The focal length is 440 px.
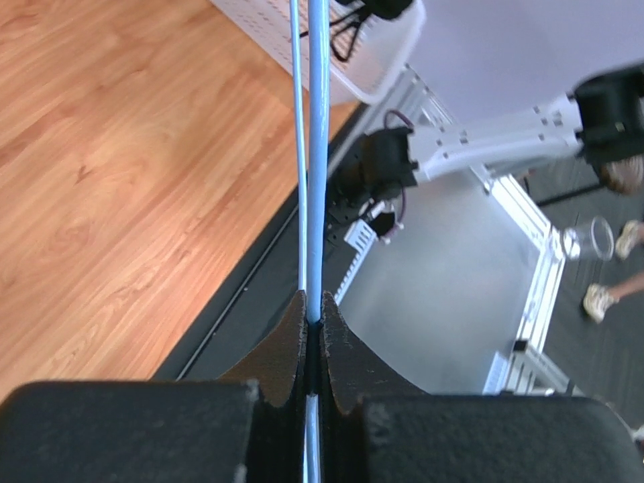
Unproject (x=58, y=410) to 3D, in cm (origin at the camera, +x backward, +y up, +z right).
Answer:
(-3.2, -1.3, -2.0)

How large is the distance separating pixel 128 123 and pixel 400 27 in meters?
0.47

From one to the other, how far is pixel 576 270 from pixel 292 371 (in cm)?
297.7

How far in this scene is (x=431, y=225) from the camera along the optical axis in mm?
785

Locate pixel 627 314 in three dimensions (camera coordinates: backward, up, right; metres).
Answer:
(-2.886, -0.484, 2.031)

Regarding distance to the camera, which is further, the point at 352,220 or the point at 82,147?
the point at 352,220

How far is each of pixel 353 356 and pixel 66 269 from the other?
46.1 centimetres

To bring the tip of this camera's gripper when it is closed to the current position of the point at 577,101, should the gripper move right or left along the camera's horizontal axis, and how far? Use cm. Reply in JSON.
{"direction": "right", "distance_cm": 28.9}

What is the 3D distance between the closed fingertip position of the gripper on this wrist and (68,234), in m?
0.42

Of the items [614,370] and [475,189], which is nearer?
[475,189]

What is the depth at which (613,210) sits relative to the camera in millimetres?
3068

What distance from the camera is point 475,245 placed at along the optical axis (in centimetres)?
84.0

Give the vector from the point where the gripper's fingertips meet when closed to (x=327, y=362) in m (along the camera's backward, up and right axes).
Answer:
(0.060, -0.004, 0.004)

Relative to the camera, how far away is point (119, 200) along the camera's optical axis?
0.50m

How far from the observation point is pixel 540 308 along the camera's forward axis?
0.91 m

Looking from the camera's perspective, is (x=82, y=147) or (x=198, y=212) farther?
(x=198, y=212)

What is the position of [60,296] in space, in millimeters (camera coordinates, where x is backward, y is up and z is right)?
(-451, -58, -275)

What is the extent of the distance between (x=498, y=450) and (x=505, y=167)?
0.95 metres

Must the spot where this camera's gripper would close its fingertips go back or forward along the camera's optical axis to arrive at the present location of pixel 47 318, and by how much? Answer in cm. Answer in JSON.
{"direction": "forward", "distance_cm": 29.2}

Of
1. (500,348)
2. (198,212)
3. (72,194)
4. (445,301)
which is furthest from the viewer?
(500,348)

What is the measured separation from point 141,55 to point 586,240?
929mm

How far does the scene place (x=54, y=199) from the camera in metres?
0.47

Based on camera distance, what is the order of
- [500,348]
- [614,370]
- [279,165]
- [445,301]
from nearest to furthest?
[279,165], [445,301], [500,348], [614,370]

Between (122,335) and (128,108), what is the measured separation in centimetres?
27.3

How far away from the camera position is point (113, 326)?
1.551 ft

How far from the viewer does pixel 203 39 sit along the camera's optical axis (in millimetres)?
606

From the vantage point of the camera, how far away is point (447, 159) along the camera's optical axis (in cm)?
53.3
